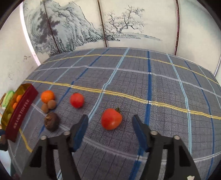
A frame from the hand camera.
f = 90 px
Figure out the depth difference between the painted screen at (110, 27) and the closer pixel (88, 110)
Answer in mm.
about 273 millimetres

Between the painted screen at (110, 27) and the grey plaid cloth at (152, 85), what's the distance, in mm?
about 498 millimetres

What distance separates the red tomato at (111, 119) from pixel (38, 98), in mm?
about 271 millimetres

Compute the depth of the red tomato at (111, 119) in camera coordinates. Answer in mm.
about 125 millimetres

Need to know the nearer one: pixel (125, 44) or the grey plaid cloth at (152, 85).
the grey plaid cloth at (152, 85)

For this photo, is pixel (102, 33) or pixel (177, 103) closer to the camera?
pixel (177, 103)

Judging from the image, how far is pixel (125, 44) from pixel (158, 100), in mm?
about 484 millimetres

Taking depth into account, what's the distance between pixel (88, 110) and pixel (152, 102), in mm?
about 132 millimetres

